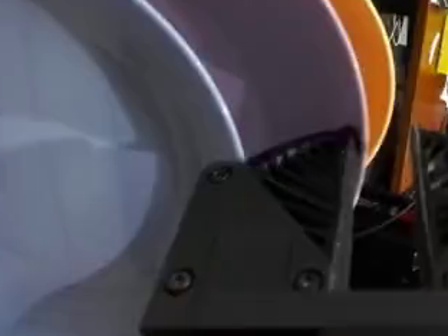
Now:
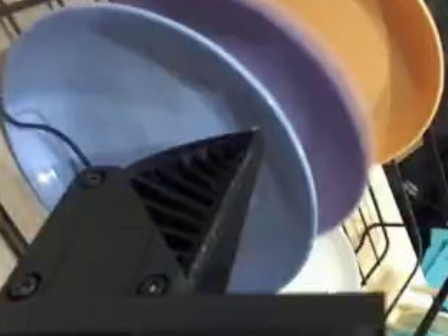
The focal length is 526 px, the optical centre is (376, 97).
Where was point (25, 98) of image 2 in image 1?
out of view
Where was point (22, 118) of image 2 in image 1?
out of view
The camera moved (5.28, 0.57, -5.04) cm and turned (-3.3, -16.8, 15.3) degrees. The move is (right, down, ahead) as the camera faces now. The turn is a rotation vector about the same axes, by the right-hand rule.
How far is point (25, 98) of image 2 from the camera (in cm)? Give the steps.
In image 1: out of view, so can't triangulate
Depth by eye ≈ 26.2 cm
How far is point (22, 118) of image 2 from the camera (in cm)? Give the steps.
In image 1: out of view, so can't triangulate
Depth by eye ≈ 26.7 cm
